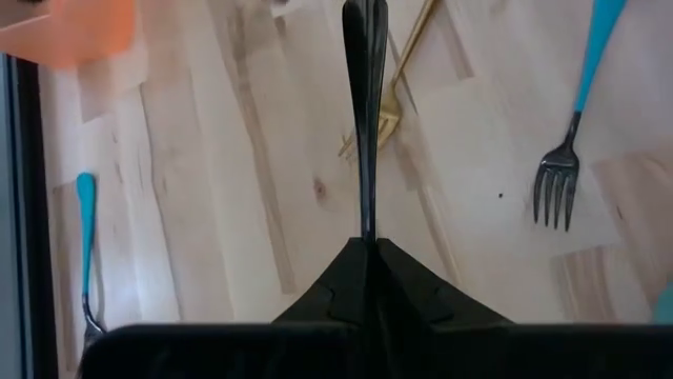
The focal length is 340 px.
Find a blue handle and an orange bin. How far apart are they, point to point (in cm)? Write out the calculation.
Blue handle: at (85, 179), depth ≈ 31.8 cm
Orange bin: at (59, 33), depth ≈ 30.4 cm
Gap in the image plane ≈ 13.2 cm
Depth gap = 31.8 - 30.4 = 1.4 cm
Straight-line distance = sqrt(gap in the image plane^2 + depth gap^2) = sqrt(13.2^2 + 1.4^2) = 13.3 cm
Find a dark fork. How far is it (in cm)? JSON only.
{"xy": [557, 175], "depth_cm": 20.9}
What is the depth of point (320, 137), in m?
0.259
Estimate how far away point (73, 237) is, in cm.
31.6
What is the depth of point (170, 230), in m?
0.286
